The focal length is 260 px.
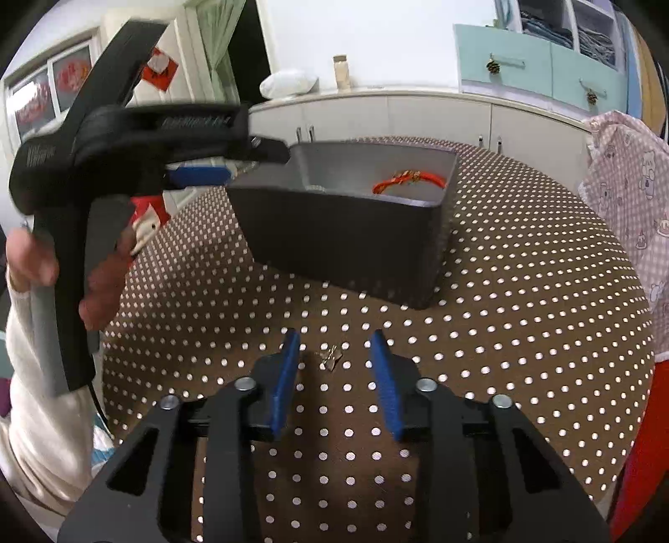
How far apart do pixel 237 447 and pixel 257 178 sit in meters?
0.183

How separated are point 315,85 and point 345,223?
1.580 meters

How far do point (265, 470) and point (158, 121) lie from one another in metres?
0.163

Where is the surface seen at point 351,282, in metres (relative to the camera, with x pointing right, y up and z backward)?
(0.010, -0.006, -0.159)

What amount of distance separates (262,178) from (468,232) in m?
0.172

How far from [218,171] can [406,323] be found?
0.194 m

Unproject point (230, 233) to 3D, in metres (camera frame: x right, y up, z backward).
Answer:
(-0.104, 0.039, -0.244)

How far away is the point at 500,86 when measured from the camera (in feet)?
1.965

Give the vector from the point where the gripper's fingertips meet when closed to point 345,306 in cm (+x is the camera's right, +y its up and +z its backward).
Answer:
(0.6, 1.6, -2.6)

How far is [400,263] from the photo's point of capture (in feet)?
0.421

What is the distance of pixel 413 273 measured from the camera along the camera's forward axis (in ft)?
0.422

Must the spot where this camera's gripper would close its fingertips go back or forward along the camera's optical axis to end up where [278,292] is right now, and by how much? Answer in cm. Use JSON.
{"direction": "forward", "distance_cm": 4.3}

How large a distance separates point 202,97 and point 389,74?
1.559 m

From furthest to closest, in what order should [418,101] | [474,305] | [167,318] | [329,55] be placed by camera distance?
[329,55]
[418,101]
[167,318]
[474,305]

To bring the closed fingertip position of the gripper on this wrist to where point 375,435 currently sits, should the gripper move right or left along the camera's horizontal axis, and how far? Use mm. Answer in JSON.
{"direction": "right", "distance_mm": 18}

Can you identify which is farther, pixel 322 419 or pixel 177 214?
pixel 177 214

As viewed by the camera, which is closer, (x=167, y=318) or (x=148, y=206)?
(x=167, y=318)

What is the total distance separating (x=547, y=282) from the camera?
13.7 cm

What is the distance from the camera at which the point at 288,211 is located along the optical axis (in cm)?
14.4

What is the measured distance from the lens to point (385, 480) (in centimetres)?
8.1

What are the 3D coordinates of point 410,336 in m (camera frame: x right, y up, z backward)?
(0.041, -0.035, -0.133)

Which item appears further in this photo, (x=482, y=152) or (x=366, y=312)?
(x=482, y=152)

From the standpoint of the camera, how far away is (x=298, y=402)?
0.377 ft

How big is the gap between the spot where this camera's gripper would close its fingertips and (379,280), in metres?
0.043

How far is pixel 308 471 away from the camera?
8.9 cm

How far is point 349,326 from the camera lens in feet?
0.473

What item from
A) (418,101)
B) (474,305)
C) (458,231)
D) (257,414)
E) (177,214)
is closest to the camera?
(257,414)
